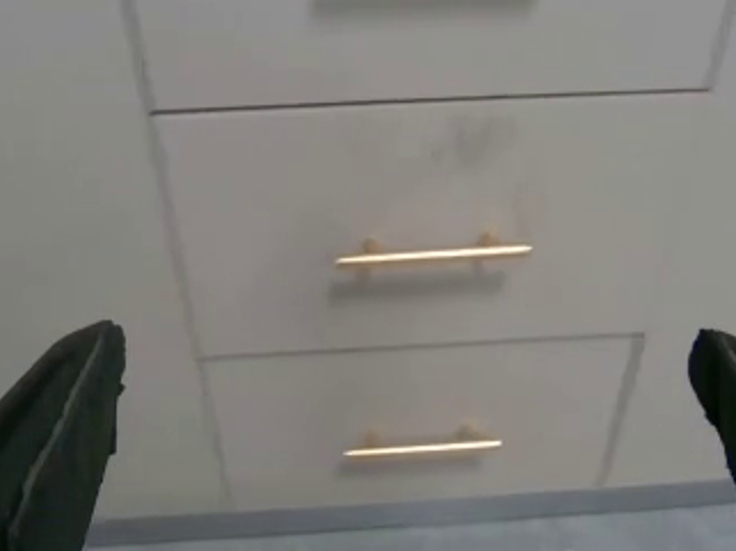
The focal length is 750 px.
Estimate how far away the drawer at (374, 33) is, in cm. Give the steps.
Real span ≈ 43.2 cm
Edge pixels: (142, 33), (716, 33)
Span in the image = 716 − 142 = 574 px
Distance from the camera = focal length × real span ÷ span in the image = 750 × 43.2 ÷ 574 = 56.4 cm
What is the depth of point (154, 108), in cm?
55.7
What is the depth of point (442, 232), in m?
0.661
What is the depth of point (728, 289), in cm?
74.4
